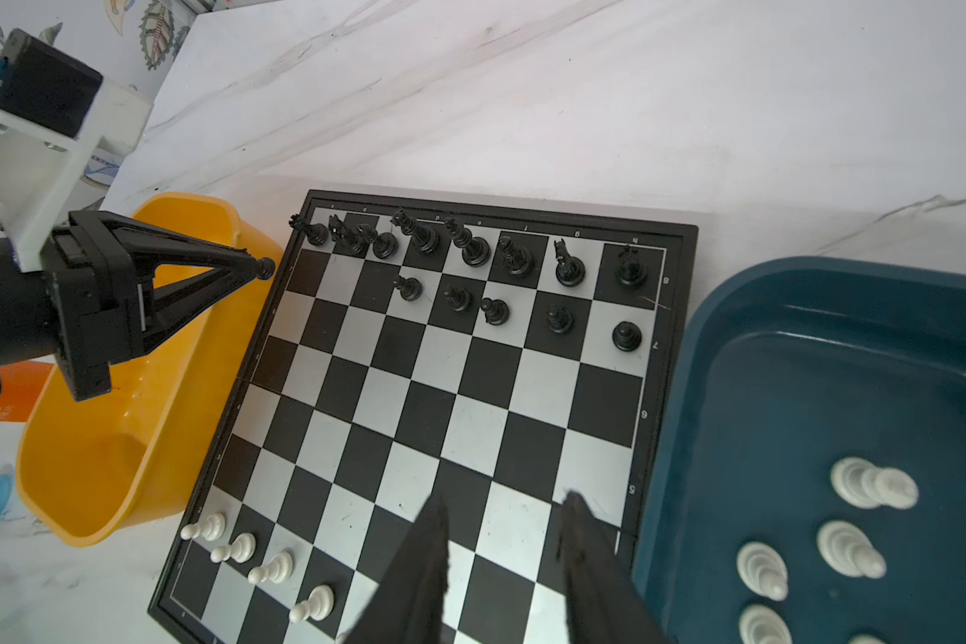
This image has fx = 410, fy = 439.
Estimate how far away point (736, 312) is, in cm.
20.7
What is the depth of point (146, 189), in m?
0.506
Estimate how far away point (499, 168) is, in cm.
32.6
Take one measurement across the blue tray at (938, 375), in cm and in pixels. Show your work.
Real size ≈ 15.0 cm
Opposite edges: (868, 633), (870, 264)
Size in the image = √((870 - 868)² + (633 - 264)²) = 369 px
